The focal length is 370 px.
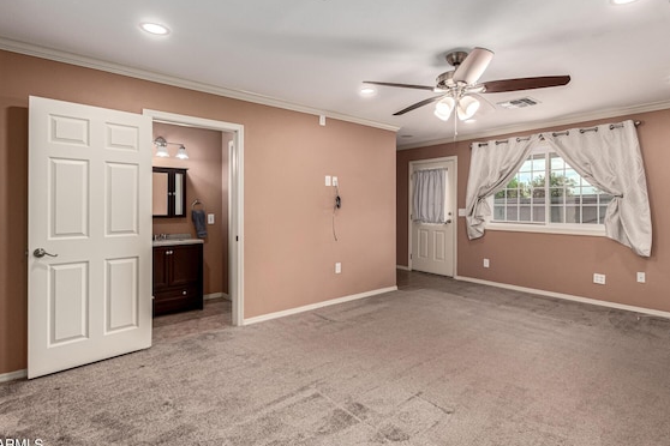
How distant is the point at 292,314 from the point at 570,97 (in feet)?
12.7

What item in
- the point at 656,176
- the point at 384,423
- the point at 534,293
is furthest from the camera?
the point at 534,293

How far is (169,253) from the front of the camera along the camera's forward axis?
4.26m

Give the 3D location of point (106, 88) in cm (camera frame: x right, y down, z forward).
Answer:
(-188, -111, 301)

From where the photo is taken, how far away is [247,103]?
382 centimetres

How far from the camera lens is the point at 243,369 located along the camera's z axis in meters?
2.80

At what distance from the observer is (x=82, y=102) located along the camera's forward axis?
2.91 metres

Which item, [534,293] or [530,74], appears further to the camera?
[534,293]

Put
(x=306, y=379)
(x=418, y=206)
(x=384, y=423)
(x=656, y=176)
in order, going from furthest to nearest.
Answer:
(x=418, y=206), (x=656, y=176), (x=306, y=379), (x=384, y=423)

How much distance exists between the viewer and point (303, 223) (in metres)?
4.32

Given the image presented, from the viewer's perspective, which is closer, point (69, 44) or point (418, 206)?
point (69, 44)

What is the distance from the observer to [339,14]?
2.23m

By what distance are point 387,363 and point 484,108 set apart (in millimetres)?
3196

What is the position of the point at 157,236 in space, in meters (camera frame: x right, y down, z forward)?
(-2.17, 0.16, 4.54)

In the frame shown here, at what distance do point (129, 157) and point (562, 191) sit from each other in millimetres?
5200

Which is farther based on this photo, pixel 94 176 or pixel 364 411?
pixel 94 176

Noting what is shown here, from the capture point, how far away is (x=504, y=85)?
255 centimetres

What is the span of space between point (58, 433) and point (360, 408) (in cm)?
167

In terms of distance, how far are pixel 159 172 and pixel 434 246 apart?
14.9ft

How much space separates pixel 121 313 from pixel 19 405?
32.9 inches

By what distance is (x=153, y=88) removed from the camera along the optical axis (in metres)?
3.25

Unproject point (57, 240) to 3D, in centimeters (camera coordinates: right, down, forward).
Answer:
(-204, 12, 273)

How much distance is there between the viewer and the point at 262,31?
2466 millimetres
